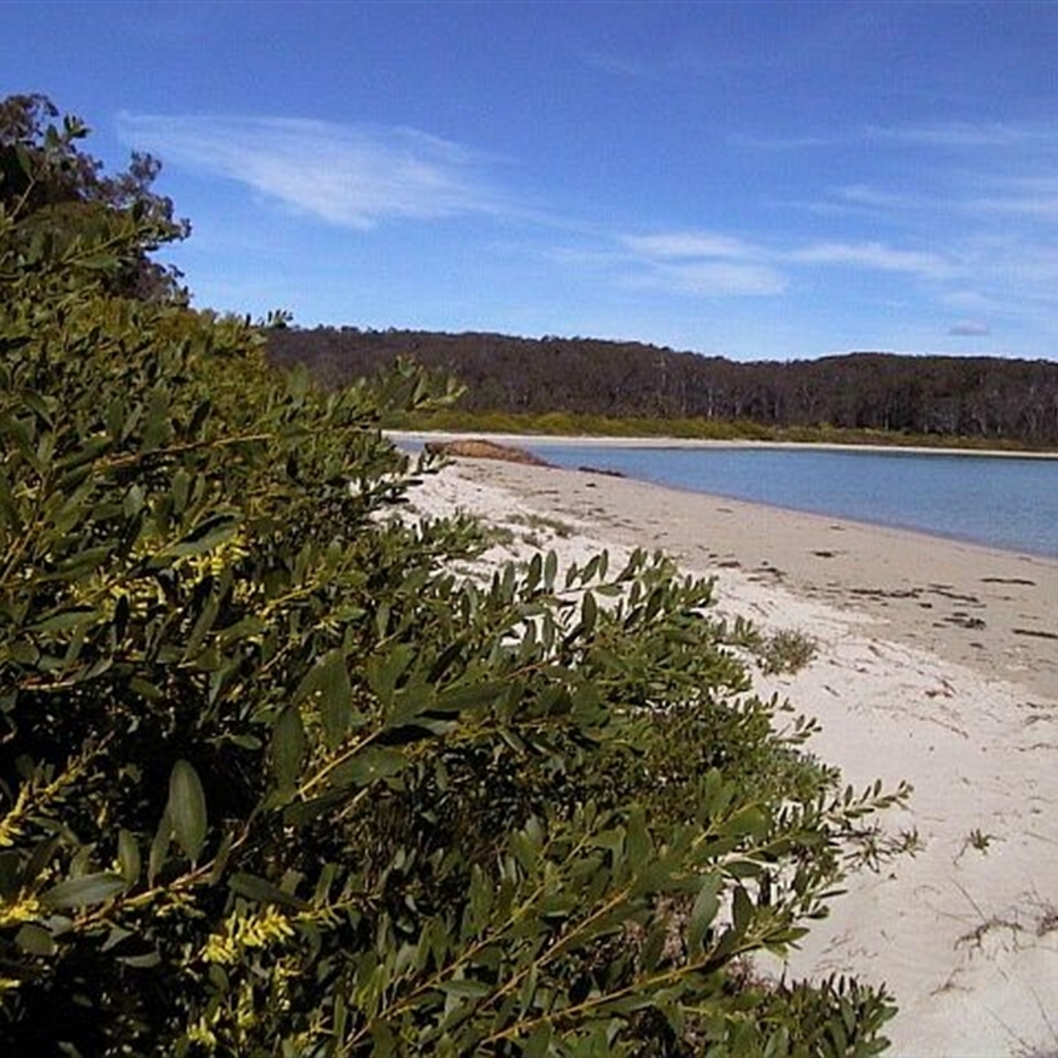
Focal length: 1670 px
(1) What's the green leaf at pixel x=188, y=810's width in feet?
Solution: 0.1
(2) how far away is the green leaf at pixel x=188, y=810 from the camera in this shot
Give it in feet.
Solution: 4.0
